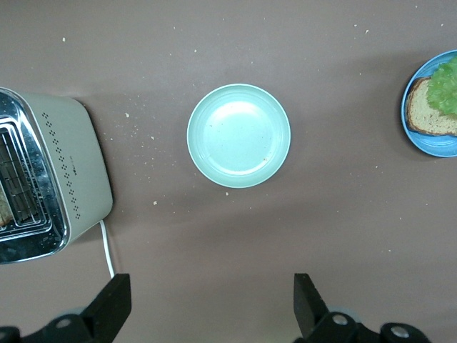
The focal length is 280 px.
Input: Would shifting the bread slice at <424, 119> to the right, in the camera's view, reduce its clearance from the toaster at <56, 196>?
Output: No
Input: If the photo is rotated 90 degrees clockwise, which ends up farther left: the bread slice at <424, 119> or the toaster at <56, 196>?
Output: The toaster
Input: If someone meant to list the bread slice at <424, 119> and the toaster at <56, 196> from right to left but mistakenly went left to right, which would they name first, the toaster at <56, 196> or the bread slice at <424, 119>?
Output: The toaster
Input: Would a line sliding down from the top of the photo reach the bread slice at <424, 119> before the toaster at <56, 196>?
Output: Yes
